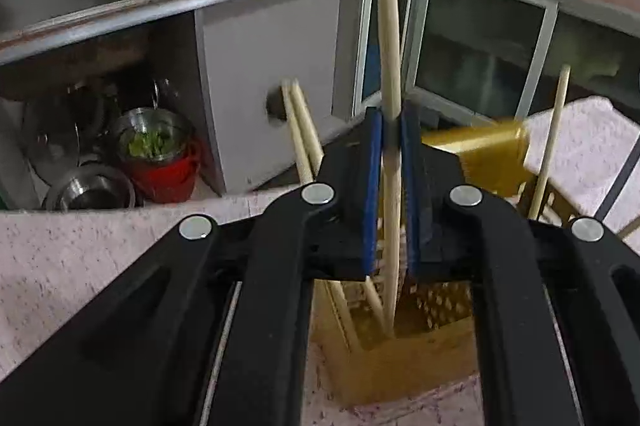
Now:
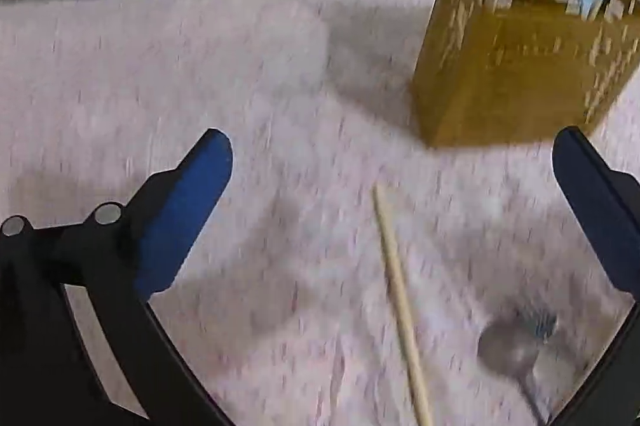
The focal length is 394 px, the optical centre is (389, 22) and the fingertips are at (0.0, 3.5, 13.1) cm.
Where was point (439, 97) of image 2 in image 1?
[350, 365]
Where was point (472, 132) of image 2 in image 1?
[390, 382]
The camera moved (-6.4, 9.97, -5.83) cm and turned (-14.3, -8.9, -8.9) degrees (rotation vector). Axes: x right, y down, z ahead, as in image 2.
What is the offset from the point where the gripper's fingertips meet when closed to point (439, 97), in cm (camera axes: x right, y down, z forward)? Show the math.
Same point in image 1: (350, 365)
Lens distortion: too large to triangulate
Depth ~ 25.8 cm
Right of the camera = (x - centre x) * depth / focal length = (439 - 389) * 25.8 / 394 = 3.3 cm
Down from the camera = (y - centre y) * depth / focal length = (97 - 22) * 25.8 / 394 = 4.9 cm
Offset = (right, down, depth) - fingertips = (3.3, 4.9, 25.8) - (0.0, 3.5, 13.1) = (3.3, 1.4, 12.7) cm
Between the fingers? no
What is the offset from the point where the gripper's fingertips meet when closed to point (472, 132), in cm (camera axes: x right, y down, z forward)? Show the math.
Same point in image 1: (390, 382)
Lens distortion: too large to triangulate
Depth ~ 26.8 cm
Right of the camera ~ 5.9 cm
Down from the camera ~ 7.8 cm
Offset = (right, down, depth) - fingertips = (5.9, 7.8, 26.8) - (0.0, 3.5, 13.1) = (5.9, 4.3, 13.7) cm
Between the fingers? no
